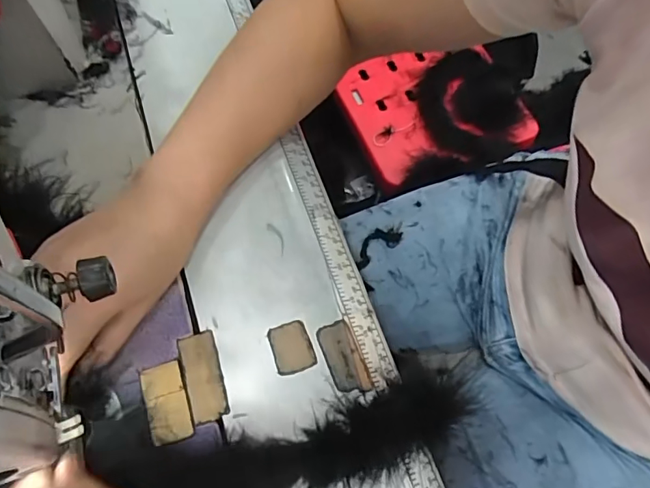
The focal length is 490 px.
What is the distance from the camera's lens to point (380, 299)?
1.642 ft

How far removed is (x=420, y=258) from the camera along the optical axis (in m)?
0.50

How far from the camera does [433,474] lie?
0.986 ft

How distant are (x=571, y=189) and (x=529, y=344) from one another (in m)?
0.18

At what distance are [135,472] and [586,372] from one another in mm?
338

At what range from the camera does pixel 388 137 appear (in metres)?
0.74

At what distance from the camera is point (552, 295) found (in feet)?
1.37

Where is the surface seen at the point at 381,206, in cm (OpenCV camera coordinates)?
(6.3, -4.2, 55.5)

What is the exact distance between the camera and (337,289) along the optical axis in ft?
1.11

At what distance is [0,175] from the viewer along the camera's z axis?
1.083 ft

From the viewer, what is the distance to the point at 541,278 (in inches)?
16.90

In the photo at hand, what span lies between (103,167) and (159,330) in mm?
135

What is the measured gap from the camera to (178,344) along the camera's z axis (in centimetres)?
31.4

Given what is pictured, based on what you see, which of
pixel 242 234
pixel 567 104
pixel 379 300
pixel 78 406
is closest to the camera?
pixel 78 406

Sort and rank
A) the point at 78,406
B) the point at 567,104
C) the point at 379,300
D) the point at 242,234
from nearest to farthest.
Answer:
the point at 78,406 < the point at 242,234 < the point at 379,300 < the point at 567,104

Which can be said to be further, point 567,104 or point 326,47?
point 567,104

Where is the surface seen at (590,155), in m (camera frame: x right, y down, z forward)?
(0.144, -0.048, 0.274)

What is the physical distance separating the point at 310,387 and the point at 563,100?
125.8cm

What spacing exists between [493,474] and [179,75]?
40.1cm

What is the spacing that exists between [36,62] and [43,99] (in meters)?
0.04

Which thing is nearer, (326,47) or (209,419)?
(209,419)

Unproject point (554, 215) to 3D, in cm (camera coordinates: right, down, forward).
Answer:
(20.0, -2.4, 43.8)

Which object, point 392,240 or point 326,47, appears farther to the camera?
point 392,240
